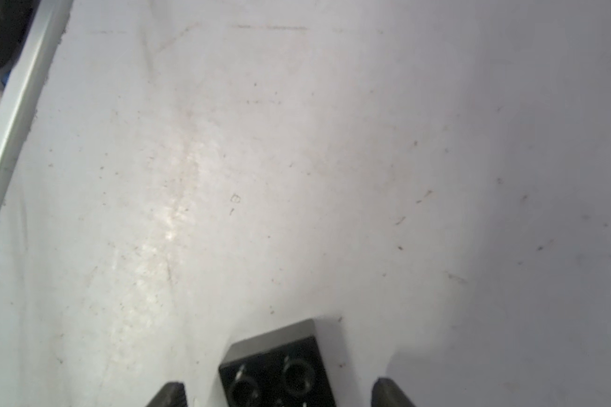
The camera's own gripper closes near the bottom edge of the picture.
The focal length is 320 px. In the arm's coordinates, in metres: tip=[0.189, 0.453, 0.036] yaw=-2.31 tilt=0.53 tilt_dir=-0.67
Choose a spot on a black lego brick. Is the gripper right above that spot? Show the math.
Black lego brick: at (280, 396)
Going straight down, the gripper lands at: (277, 398)
Offset right in the picture ≈ 0.001 m
Offset up in the picture ≈ 0.001 m
Picture right, in the arm's axes = (cos(yaw), sin(yaw)) = (cos(-2.31), sin(-2.31)) = (-0.674, -0.739)
Picture up, in the arm's axes = (-sin(yaw), cos(yaw)) = (0.739, -0.674)
Move = offset right * picture right + offset up * picture up = 0.001 * (-0.674, -0.739) + 0.001 * (0.739, -0.674) = (0.000, -0.001) m
Goal = tip + move = (0.189, 0.453) + (0.000, -0.001) = (0.189, 0.452) m
Distance to move = sqrt(0.000^2 + (-0.001)^2) = 0.001 m
Lined up (within 0.02 m)? 0.001 < 0.02, so yes
